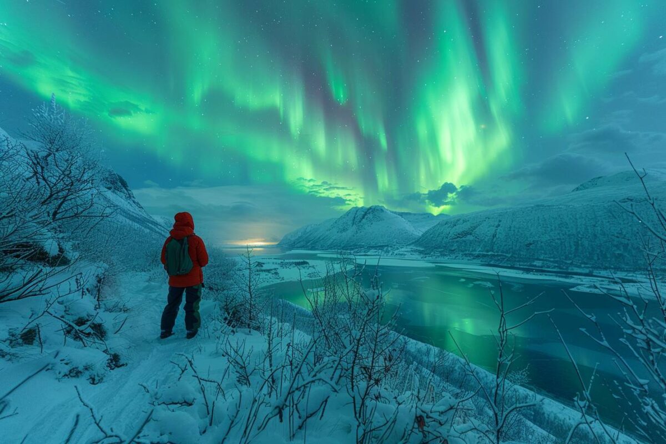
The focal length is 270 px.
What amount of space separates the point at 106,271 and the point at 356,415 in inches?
398

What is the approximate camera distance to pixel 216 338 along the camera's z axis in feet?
19.1

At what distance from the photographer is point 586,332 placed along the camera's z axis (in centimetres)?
273

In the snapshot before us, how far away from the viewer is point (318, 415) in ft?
9.21

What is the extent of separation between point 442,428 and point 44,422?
159 inches

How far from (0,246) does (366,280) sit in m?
49.2

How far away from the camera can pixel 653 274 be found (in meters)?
2.56

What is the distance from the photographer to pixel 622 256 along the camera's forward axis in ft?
247

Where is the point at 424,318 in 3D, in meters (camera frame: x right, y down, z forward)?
(10.73, 11.25, 31.14)

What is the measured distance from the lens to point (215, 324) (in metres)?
6.91

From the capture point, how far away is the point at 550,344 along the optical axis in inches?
974

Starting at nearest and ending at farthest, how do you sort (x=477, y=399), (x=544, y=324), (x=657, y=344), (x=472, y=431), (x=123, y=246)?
(x=657, y=344)
(x=472, y=431)
(x=477, y=399)
(x=123, y=246)
(x=544, y=324)

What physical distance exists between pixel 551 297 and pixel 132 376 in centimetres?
5439

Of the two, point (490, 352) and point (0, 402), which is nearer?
point (0, 402)

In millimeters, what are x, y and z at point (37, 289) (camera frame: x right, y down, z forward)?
(-4999, 1141, 4508)

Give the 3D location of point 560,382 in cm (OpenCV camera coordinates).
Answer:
(1594, 1127, 1869)

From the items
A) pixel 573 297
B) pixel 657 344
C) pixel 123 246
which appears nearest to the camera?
pixel 657 344

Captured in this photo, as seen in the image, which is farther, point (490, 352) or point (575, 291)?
point (575, 291)

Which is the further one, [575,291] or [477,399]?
[575,291]

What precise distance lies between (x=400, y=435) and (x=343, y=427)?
0.56 m

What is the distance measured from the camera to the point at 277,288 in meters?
44.5

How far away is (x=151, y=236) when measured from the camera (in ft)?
98.4

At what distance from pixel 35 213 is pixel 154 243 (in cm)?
2757
